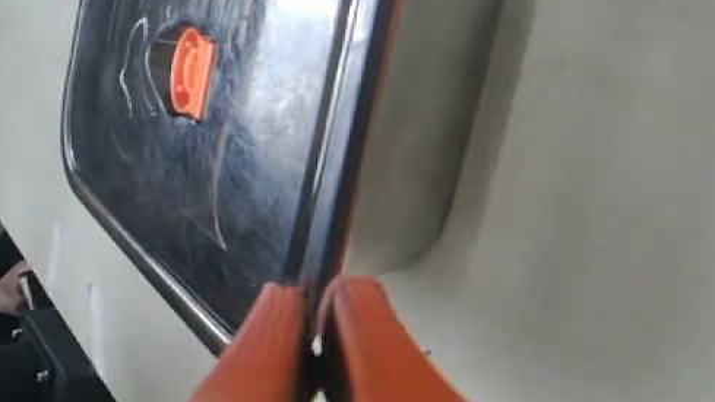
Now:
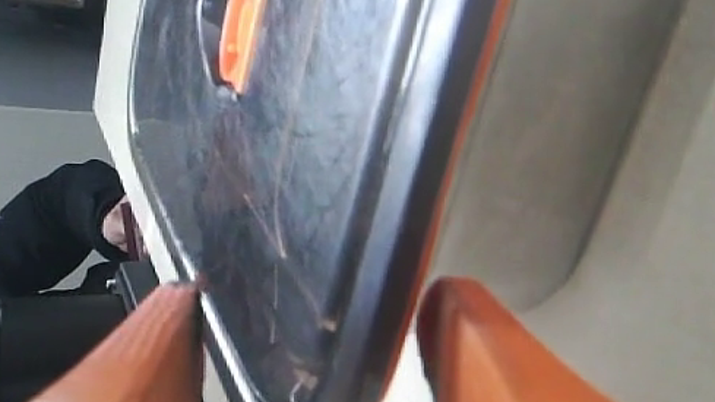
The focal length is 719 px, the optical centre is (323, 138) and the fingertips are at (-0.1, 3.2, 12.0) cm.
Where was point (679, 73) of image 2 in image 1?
[494, 90]
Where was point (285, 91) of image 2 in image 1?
[242, 111]
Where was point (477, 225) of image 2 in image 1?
[376, 199]
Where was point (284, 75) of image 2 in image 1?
[240, 100]
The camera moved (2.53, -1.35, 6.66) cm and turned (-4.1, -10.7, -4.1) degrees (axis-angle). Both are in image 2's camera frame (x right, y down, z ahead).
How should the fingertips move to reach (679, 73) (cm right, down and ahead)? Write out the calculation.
Match in image 1: (494, 90)
Lens distortion: small, but the shift is too small to rely on once the turn is undone
Depth ≈ 15.3 cm
Right of the camera = (x - centre x) · depth / focal length = (679 - 323) · 15.3 / 719 = 7.6 cm
Down from the camera = (y - centre y) · depth / focal length = (73 - 138) · 15.3 / 719 = -1.4 cm
From the fingertips = (right, down, depth) - fingertips = (7.6, -1.4, 15.3) - (-0.1, 3.2, 12.0) = (7.7, -4.6, 3.3) cm
Would closing now pinch that exact spot? no
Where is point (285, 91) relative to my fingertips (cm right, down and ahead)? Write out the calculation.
Match in image 1: (242, 111)
Lens distortion: small
With the camera's turn undone = (242, 111) rotated by (4.1, 10.7, 4.1) degrees = (381, 58)
Disparity in x = 381 - 285 = 96 px
Pixels from centre = 381 - 323 = 58 px
Depth = (focal length · move right - pixels from centre · move ahead) / disparity = (719 · 2.53 - 58 · 6.66) / 96 = (1819.07 - 386.28) / 96 = 1432.79 / 96 = 14.9 cm
Right of the camera = (x - centre x) · depth / focal length = (285 - 323) · 14.9 / 719 = -0.8 cm
Down from the camera = (y - centre y) · depth / focal length = (91 - 138) · 14.9 / 719 = -1.0 cm
From the fingertips = (right, down, depth) - fingertips = (-0.8, -1.0, 14.9) - (-0.1, 3.2, 12.0) = (-0.7, -4.2, 2.9) cm
Would closing now pinch that exact spot? no
